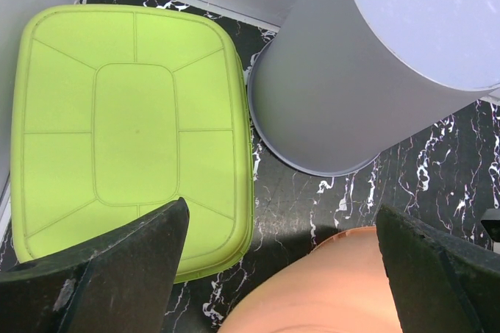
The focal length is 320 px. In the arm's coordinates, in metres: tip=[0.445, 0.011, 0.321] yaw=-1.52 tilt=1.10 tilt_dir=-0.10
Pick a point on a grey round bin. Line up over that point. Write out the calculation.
Grey round bin: pixel (382, 56)
Spot straight below the gripper: (225, 224)
Gap right in the image ≈ 0.089 m
Gap up in the image ≈ 0.118 m
Image right, in the arm's axes = (cos(yaw), sin(yaw)) = (cos(-1.52), sin(-1.52)) = (0.051, -0.999)
Image up, in the arm's axes = (-sin(yaw), cos(yaw)) = (0.999, 0.051)
Move = gap right × image right + gap up × image up = 0.089 × (0.051, -0.999) + 0.118 × (0.999, 0.051) = (0.122, -0.083) m
Goal = tip + move = (0.445, 0.011) + (0.122, -0.083) = (0.567, -0.072) m
Length of the move = √(0.122² + (-0.083)²) = 0.148 m
Lined up to begin with (within 0.02 m)? 0.148 ≥ 0.02, so no
